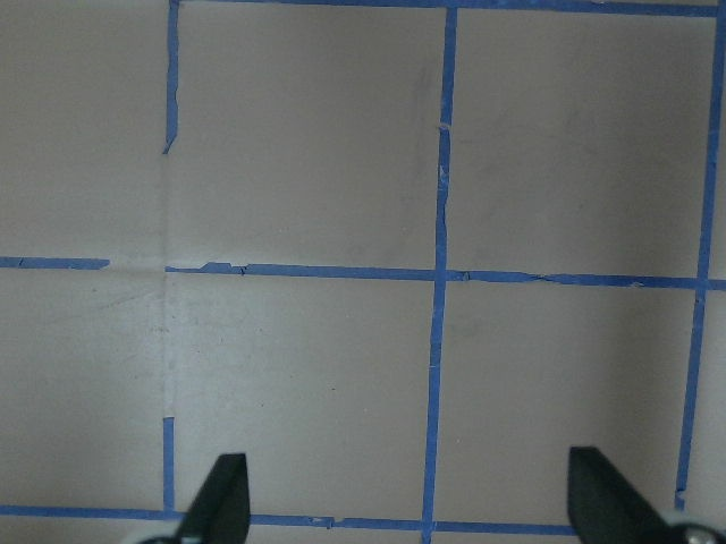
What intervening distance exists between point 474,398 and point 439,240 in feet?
0.492

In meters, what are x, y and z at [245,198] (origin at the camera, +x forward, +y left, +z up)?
(0.475, 0.108, 0.066)

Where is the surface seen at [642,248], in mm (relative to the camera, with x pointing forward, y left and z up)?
(476, -251, 21)

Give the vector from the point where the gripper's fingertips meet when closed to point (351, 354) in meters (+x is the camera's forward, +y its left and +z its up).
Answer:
(0.326, 0.025, -0.018)

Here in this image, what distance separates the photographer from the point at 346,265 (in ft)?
1.573

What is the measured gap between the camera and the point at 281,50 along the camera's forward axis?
1.521 feet

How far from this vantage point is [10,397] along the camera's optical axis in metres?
0.492

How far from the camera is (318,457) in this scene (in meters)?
0.495

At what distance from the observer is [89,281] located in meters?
0.482

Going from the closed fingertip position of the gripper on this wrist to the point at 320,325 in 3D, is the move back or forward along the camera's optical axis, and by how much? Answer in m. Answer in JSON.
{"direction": "forward", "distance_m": 0.324}

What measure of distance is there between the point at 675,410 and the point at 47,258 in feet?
1.955

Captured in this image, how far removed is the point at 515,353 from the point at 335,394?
171mm

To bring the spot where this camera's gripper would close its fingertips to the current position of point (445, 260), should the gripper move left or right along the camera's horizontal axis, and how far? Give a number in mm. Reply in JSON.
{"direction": "right", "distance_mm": 61}

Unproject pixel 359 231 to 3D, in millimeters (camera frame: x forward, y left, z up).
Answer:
(477, 6, 37)

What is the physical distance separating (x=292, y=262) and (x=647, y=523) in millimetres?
396

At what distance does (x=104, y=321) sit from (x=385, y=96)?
327mm

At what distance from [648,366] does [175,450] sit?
0.447m

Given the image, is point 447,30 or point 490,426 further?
point 490,426

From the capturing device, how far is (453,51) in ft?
1.518

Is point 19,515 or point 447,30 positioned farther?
point 19,515

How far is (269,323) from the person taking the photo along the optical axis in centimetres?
48.4

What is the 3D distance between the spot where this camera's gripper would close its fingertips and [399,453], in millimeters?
353

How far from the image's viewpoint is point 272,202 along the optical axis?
0.475 metres

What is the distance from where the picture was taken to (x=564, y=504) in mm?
497
